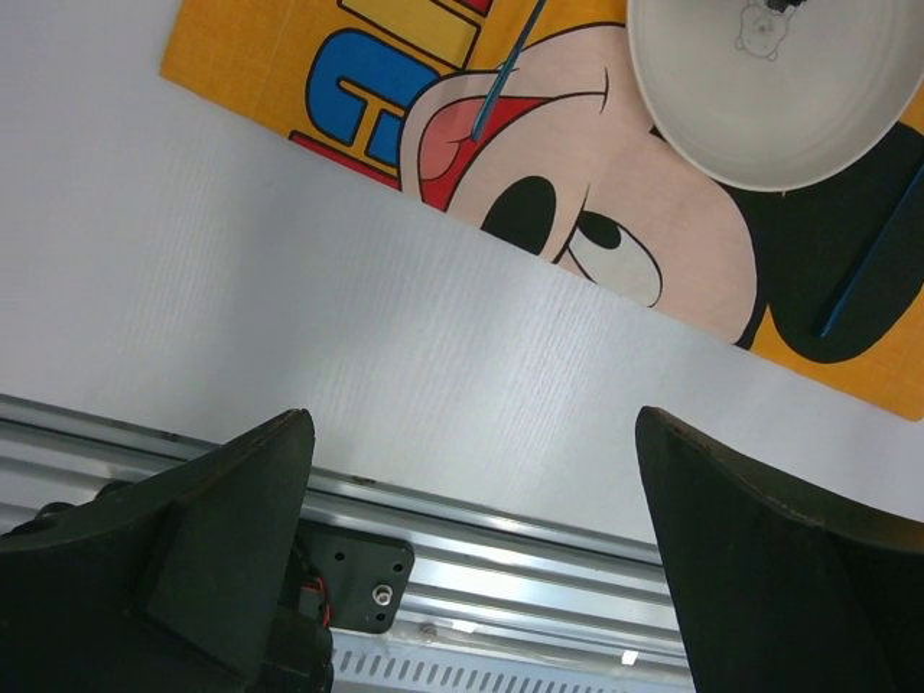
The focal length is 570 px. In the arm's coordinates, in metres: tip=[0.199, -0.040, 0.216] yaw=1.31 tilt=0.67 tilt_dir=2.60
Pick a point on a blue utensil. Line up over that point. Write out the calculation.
Blue utensil: pixel (493, 97)
Where the gripper would land: (405, 305)
Offset right in the image ≈ 0.052 m
Offset up in the image ≈ 0.118 m
Image right, in the arm's axes = (cos(yaw), sin(yaw)) = (cos(1.31), sin(1.31)) = (0.258, 0.966)
Image up, in the arm's axes = (-sin(yaw), cos(yaw)) = (-0.966, 0.258)
Move = offset right × image right + offset up × image up = 0.052 × (0.258, 0.966) + 0.118 × (-0.966, 0.258) = (-0.101, 0.081) m
Goal = tip + move = (0.199, -0.040) + (-0.101, 0.081) = (0.098, 0.041) m
Length of the move = √((-0.101)² + 0.081²) = 0.129 m
Lined up to begin with (within 0.02 m)? 0.129 ≥ 0.02, so no
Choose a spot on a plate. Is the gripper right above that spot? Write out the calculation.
Plate: pixel (771, 100)
Where the gripper would land: (405, 305)
Offset right in the image ≈ 0.228 m
Offset up in the image ≈ 0.121 m
Image right, in the arm's axes = (cos(yaw), sin(yaw)) = (cos(1.31), sin(1.31)) = (0.258, 0.966)
Image up, in the arm's axes = (-sin(yaw), cos(yaw)) = (-0.966, 0.258)
Move = offset right × image right + offset up × image up = 0.228 × (0.258, 0.966) + 0.121 × (-0.966, 0.258) = (-0.058, 0.251) m
Goal = tip + move = (0.199, -0.040) + (-0.058, 0.251) = (0.141, 0.211) m
Length of the move = √((-0.058)² + 0.251²) = 0.258 m
Lined up (within 0.02 m)? 0.258 ≥ 0.02, so no
